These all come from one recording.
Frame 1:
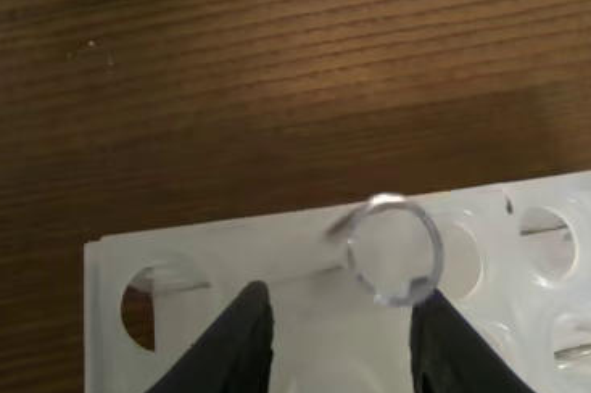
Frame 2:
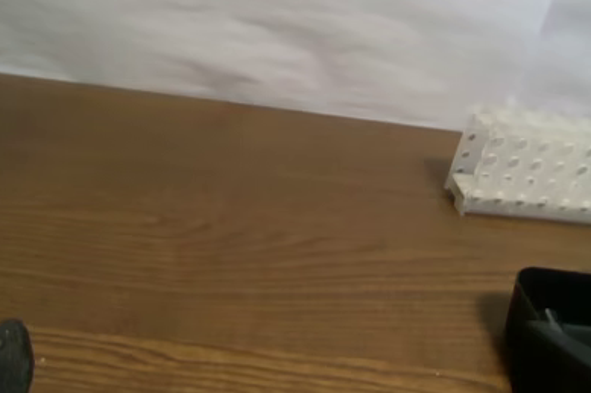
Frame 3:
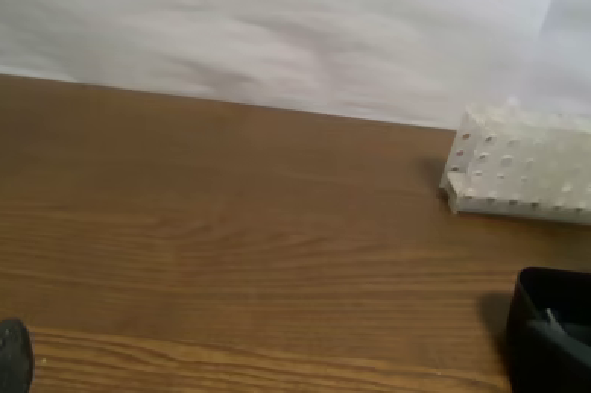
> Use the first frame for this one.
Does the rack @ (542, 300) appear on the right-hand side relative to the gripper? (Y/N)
Y
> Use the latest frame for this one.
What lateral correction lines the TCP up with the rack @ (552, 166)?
right: 240 mm
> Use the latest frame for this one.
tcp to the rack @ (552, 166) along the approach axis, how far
351 mm
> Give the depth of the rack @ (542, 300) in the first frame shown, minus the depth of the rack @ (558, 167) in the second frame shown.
-340 mm
